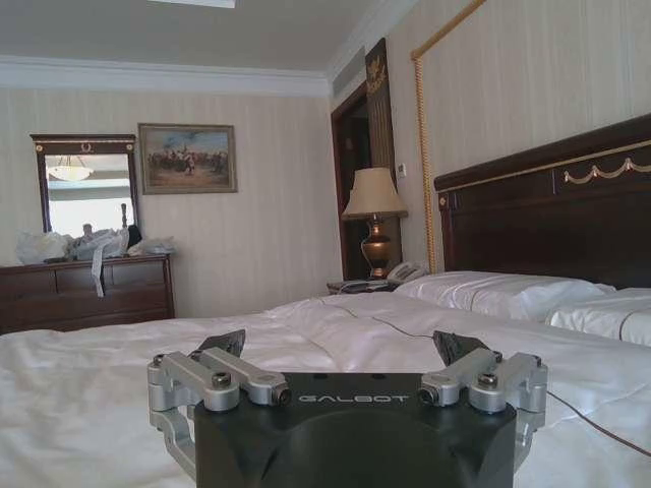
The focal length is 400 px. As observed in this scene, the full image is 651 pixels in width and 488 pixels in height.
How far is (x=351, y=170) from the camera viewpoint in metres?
3.897

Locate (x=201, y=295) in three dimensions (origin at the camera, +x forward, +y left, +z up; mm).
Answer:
(3584, 1067, -440)

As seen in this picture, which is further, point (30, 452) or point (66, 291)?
point (66, 291)

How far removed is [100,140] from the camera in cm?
328.5

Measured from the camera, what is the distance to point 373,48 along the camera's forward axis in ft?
9.601

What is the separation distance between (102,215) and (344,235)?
7.042ft

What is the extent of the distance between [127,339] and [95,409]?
675 mm

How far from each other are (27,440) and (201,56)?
340.6 cm

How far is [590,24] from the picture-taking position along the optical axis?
4.626 feet

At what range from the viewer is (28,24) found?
106.64 inches

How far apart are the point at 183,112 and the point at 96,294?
174.2 cm

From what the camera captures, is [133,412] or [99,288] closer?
[133,412]

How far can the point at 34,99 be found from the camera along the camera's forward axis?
320.3 centimetres

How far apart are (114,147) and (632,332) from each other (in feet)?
11.820

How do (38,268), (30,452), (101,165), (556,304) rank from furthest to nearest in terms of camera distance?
(101,165) > (38,268) > (556,304) > (30,452)

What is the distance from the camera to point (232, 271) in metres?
3.670

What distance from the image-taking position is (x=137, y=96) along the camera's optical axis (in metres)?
3.441

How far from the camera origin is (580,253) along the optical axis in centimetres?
146.4

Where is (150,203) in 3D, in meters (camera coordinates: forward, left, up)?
(3.461, 1.485, 0.373)

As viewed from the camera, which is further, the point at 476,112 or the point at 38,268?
the point at 38,268

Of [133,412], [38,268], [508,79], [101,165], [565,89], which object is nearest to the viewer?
[133,412]

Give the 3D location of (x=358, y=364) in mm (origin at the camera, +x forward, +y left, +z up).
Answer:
(822, -79, -244)

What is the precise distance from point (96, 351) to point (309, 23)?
109.26 inches
